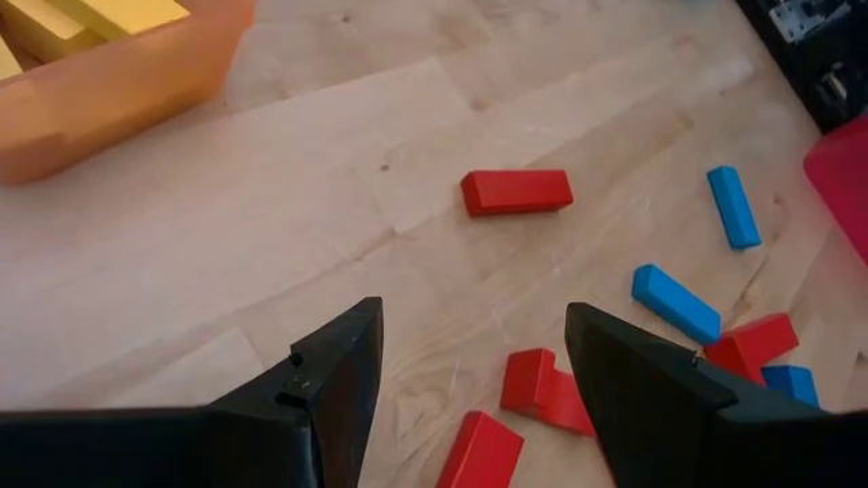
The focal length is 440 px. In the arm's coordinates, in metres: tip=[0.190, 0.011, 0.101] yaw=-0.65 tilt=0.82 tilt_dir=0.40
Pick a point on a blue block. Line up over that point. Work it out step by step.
Blue block: at (658, 292)
Spot straight below the gripper: (341, 360)
Error right in the picture ≈ 0.217 m
Error up in the picture ≈ 0.055 m
Picture right, in the arm's axes = (cos(yaw), sin(yaw)) = (cos(-0.65), sin(-0.65)) = (0.796, -0.605)
Picture up, in the arm's axes = (-sin(yaw), cos(yaw)) = (0.605, 0.796)
Move = error right × picture right + error up × picture up = 0.217 × (0.796, -0.605) + 0.055 × (0.605, 0.796) = (0.206, -0.088) m
Target = tip + move = (0.190, 0.011) + (0.206, -0.088) = (0.396, -0.077) m
Distance to move = √(0.206² + (-0.088)²) = 0.224 m
Lined up to begin with (within 0.02 m)? 0.224 ≥ 0.02, so no
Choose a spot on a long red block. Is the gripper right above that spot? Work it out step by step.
Long red block: at (540, 395)
Spot straight below the gripper: (341, 360)
Error right in the picture ≈ 0.097 m
Error up in the picture ≈ -0.015 m
Picture right, in the arm's axes = (cos(yaw), sin(yaw)) = (cos(-0.65), sin(-0.65)) = (0.796, -0.605)
Picture up, in the arm's axes = (-sin(yaw), cos(yaw)) = (0.605, 0.796)
Move = error right × picture right + error up × picture up = 0.097 × (0.796, -0.605) + (-0.015) × (0.605, 0.796) = (0.068, -0.071) m
Target = tip + move = (0.190, 0.011) + (0.068, -0.071) = (0.258, -0.060) m
Distance to move = √(0.068² + (-0.071)²) = 0.098 m
Lined up (within 0.02 m)? 0.098 ≥ 0.02, so no
